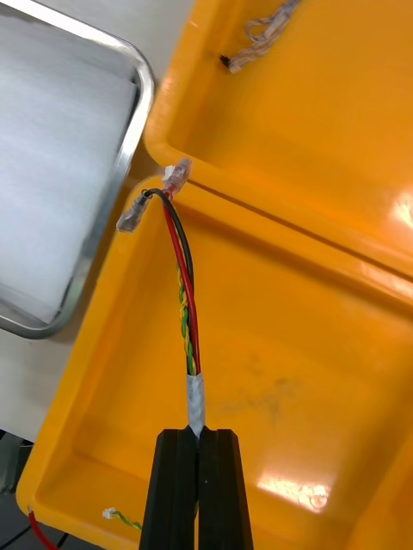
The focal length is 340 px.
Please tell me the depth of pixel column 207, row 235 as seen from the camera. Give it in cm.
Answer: 30.5 centimeters
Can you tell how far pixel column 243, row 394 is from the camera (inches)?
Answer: 12.9 inches
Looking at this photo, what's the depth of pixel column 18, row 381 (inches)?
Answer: 13.2 inches
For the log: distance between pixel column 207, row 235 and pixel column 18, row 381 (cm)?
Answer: 23.8 centimeters
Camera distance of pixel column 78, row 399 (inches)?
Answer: 11.2 inches
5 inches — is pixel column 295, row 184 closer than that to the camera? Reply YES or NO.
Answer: NO
